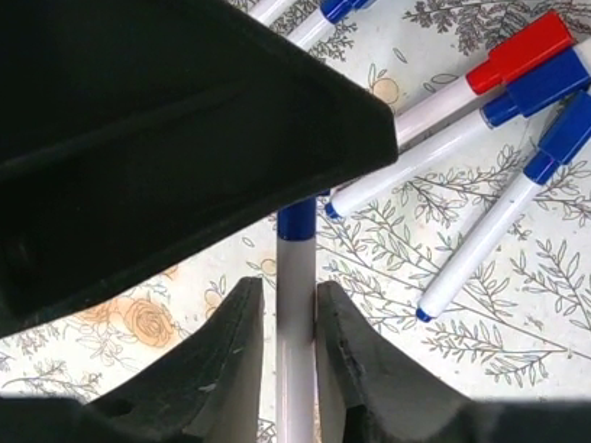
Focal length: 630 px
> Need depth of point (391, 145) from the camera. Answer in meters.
0.129
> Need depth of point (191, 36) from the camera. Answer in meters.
0.104
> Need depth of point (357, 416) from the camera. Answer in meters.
0.076
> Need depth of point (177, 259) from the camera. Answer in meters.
0.106
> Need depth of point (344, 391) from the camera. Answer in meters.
0.088
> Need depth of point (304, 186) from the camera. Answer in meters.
0.121
